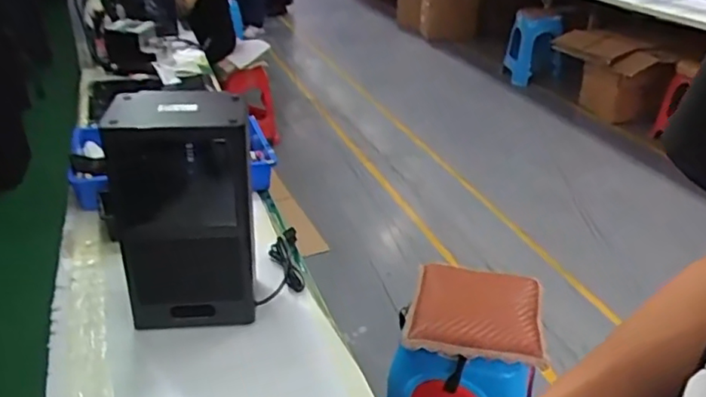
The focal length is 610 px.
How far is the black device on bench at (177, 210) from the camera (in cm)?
93.2
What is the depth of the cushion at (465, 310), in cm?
136.8
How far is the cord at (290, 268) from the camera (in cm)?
112.0
